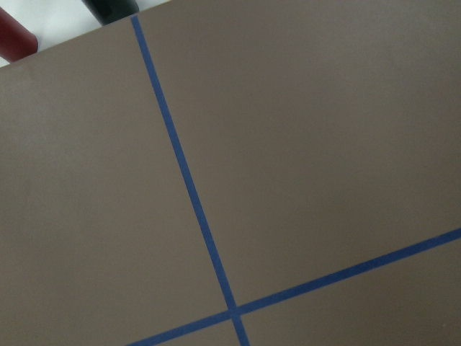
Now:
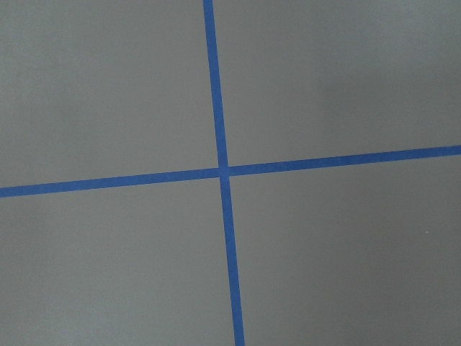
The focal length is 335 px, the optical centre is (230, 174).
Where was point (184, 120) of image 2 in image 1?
[187, 272]
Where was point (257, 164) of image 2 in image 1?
[263, 298]
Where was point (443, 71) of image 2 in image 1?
[409, 167]
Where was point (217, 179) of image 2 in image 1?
[230, 320]
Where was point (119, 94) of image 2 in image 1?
[127, 263]
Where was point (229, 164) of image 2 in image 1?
[237, 304]
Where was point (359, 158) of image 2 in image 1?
[356, 268]
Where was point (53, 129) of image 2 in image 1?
[76, 308]
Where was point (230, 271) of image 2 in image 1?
out of view
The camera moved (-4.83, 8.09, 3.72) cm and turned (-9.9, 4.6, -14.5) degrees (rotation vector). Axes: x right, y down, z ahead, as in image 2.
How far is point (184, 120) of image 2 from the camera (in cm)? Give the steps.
Same point in image 1: (187, 272)
Lens distortion: small
Without the rotation = (187, 272) rotated by (9.9, -4.6, 14.5) degrees = (146, 196)
Parallax in y = 196 - 120 = 76 px
Pixels from centre = 196 - 174 = 22 px
Depth = (focal length * move down - pixels from centre * move ahead) / parallax = (335 * 8.09 - 22 * 3.72) / 76 = (2710.15 - 81.84) / 76 = 2628.31 / 76 = 34.6 cm
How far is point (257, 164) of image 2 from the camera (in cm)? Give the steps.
Same point in image 1: (263, 298)
Lens distortion: small
Without the rotation = (263, 298) rotated by (9.9, -4.6, 14.5) degrees = (212, 237)
Parallax in y = 237 - 164 = 73 px
Pixels from centre = 237 - 174 = 63 px
Depth = (focal length * move down - pixels from centre * move ahead) / parallax = (335 * 8.09 - 63 * 3.72) / 73 = (2710.15 - 234.36) / 73 = 2475.79 / 73 = 33.9 cm
